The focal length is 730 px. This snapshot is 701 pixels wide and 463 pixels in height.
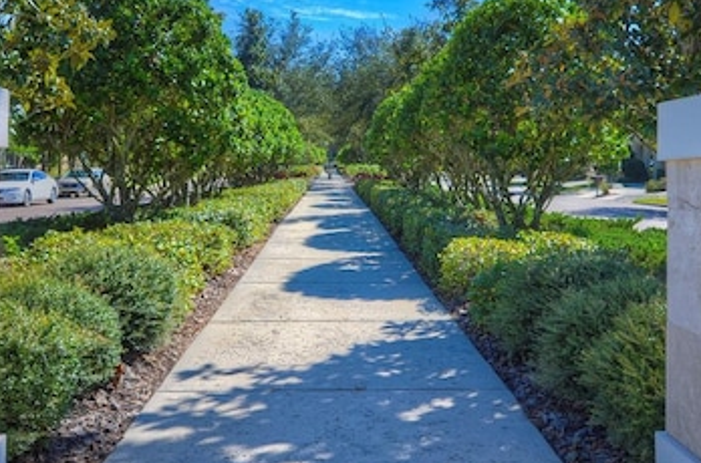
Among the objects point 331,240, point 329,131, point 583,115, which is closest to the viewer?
point 583,115

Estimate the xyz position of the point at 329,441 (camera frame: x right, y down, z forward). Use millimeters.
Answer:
(-119, 1148, 4117)

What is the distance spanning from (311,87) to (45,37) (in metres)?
42.0

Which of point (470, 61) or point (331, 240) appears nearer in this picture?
point (470, 61)

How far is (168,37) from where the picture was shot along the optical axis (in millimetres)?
10137

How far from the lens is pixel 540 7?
9592 millimetres

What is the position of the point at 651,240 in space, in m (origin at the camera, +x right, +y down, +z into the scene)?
(4.29, 0.11, 10.60)

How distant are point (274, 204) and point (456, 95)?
8.19m

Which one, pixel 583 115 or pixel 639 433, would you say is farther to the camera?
pixel 583 115

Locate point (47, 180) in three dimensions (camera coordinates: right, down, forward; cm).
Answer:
(-1220, -208, 2914)

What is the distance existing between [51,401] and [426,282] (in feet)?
20.4

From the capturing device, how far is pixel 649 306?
4.21m

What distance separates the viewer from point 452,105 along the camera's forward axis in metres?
10.5

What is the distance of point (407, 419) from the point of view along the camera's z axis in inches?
177

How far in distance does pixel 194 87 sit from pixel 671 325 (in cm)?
842

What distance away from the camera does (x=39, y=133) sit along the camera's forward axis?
10697 mm

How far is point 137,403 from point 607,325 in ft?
9.79

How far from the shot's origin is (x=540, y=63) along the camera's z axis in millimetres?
5877

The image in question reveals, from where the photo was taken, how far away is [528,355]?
5.60 metres

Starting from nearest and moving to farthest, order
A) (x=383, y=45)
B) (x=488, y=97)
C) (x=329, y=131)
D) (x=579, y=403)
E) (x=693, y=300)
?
(x=693, y=300) < (x=579, y=403) < (x=488, y=97) < (x=383, y=45) < (x=329, y=131)

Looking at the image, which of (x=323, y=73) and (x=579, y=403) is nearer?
(x=579, y=403)

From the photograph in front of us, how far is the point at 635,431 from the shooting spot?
3.67m

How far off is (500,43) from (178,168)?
23.2 ft
